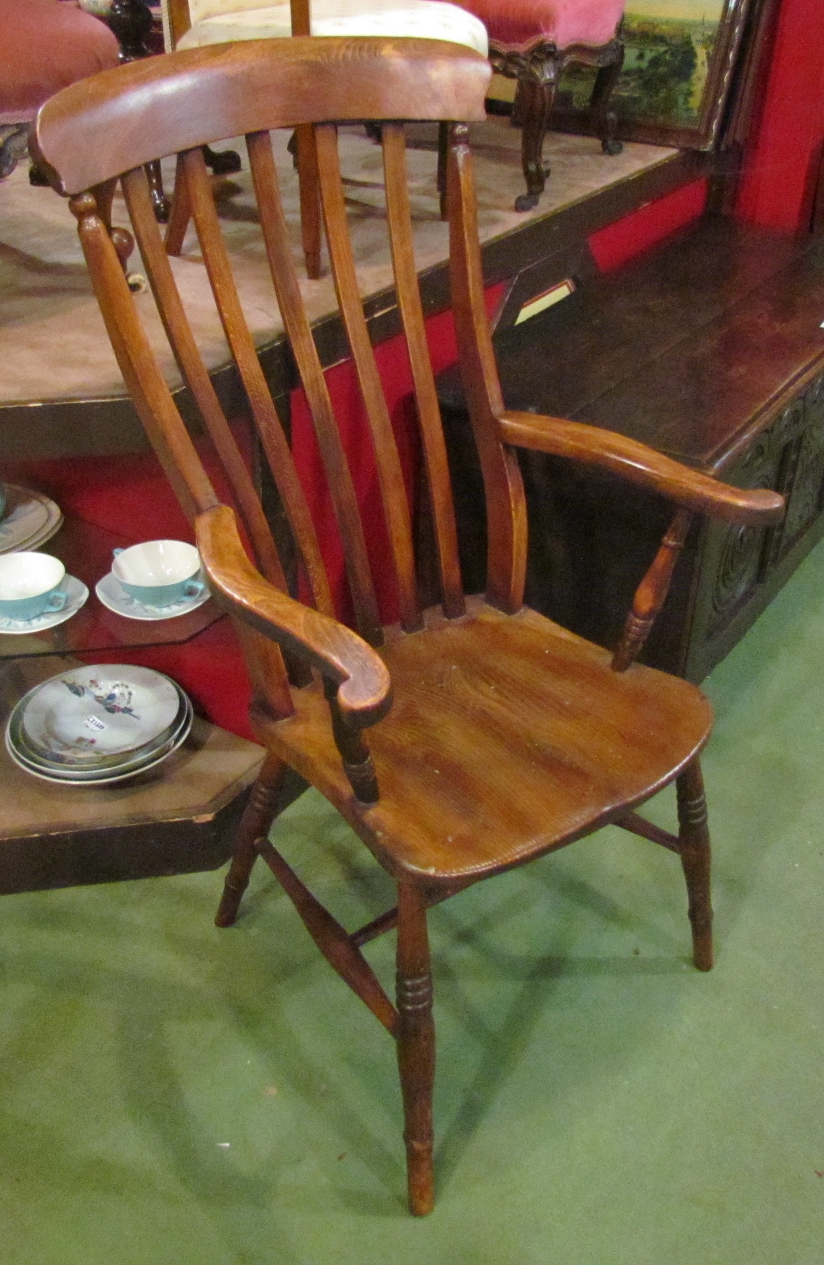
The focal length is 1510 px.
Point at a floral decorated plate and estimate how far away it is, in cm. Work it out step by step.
Location: (96, 762)
Edges: (22, 759), (176, 741)
Apparent span = sqrt((176 - 22)^2 + (759 - 741)^2) = 155 px
Actual span: about 21.3 cm
Depth = focal length * actual span / apparent span = 1510 * 21.3 / 155 = 207.5 cm
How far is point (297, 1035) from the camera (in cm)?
191.1
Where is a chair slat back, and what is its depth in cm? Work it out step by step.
Location: (261, 109)
Edges: (226, 48), (362, 635)
Apparent span = sqrt((362 - 226)^2 + (635 - 48)^2) = 603 px
Actual span: about 65.6 cm
Depth = focal length * actual span / apparent span = 1510 * 65.6 / 603 = 164.3 cm
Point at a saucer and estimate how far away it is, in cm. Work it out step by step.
Location: (142, 611)
Edges: (98, 596), (206, 601)
Apparent span = sqrt((206 - 98)^2 + (601 - 596)^2) = 108 px
Actual span: about 13.8 cm
Depth = focal length * actual span / apparent span = 1510 * 13.8 / 108 = 192.9 cm
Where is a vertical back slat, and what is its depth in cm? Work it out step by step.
Location: (314, 386)
Edges: (253, 136), (379, 644)
Apparent span = sqrt((379 - 253)^2 + (644 - 136)^2) = 523 px
Actual span: about 59.4 cm
Depth = focal length * actual span / apparent span = 1510 * 59.4 / 523 = 171.5 cm
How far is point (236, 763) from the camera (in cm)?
216.5
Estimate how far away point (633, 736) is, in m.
1.689
